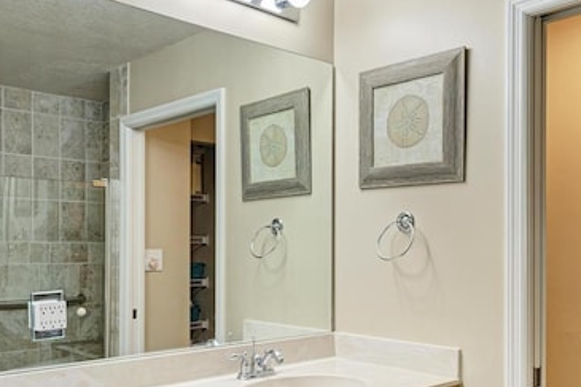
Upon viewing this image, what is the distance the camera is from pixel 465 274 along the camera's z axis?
1.95m

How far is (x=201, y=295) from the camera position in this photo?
2.06 metres

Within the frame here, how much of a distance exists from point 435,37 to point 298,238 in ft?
2.82

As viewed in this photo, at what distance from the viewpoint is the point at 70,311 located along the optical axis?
1683 millimetres

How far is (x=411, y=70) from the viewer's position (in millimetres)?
2156

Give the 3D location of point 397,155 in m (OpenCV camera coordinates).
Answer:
(0.38, -0.13, 2.18)

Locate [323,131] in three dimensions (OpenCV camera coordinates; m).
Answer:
(0.13, -0.24, 2.40)

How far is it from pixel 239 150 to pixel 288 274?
510 millimetres

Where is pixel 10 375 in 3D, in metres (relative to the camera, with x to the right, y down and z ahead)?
(-0.75, 0.48, 1.50)

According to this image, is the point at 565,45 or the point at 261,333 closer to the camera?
the point at 261,333

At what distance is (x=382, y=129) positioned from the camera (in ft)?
7.32

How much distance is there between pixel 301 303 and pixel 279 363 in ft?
0.97

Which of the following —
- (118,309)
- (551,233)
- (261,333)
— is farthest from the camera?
(551,233)

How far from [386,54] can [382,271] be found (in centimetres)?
79

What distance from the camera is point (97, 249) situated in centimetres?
177

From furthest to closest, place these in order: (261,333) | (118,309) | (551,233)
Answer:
1. (551,233)
2. (261,333)
3. (118,309)

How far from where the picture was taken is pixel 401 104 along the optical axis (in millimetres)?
2185

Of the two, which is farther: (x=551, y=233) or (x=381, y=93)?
(x=551, y=233)

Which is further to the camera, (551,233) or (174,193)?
(551,233)

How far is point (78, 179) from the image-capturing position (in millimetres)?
1748

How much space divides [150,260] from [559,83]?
2.08 metres

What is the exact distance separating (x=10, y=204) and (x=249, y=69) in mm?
985

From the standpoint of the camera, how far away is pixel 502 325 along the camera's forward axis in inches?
73.1
